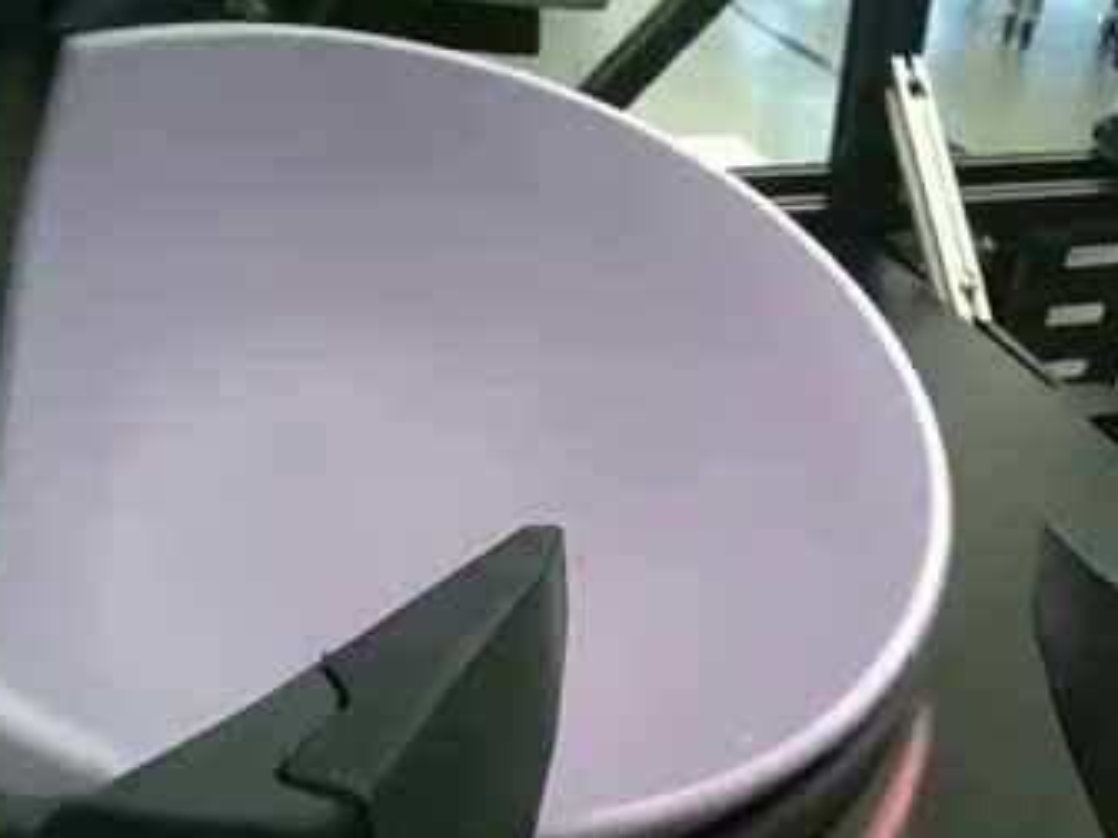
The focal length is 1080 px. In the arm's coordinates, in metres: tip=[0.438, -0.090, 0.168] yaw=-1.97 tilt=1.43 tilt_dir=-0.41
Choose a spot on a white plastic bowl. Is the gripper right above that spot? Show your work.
White plastic bowl: pixel (414, 320)
Going straight down, the gripper lands at: (780, 769)
Offset right in the image ≈ -0.066 m
Offset up in the image ≈ 0.105 m
Image right, in the arm's axes = (cos(yaw), sin(yaw)) = (cos(-1.97), sin(-1.97)) = (-0.389, -0.921)
Image up, in the arm's axes = (-sin(yaw), cos(yaw)) = (0.921, -0.389)
Move = offset right × image right + offset up × image up = -0.066 × (-0.389, -0.921) + 0.105 × (0.921, -0.389) = (0.122, 0.020) m
Target = tip + move = (0.438, -0.090) + (0.122, 0.020) = (0.560, -0.070) m
Distance to move = √(0.122² + 0.020²) = 0.124 m
Lined up (within 0.02 m)? 0.124 ≥ 0.02, so no
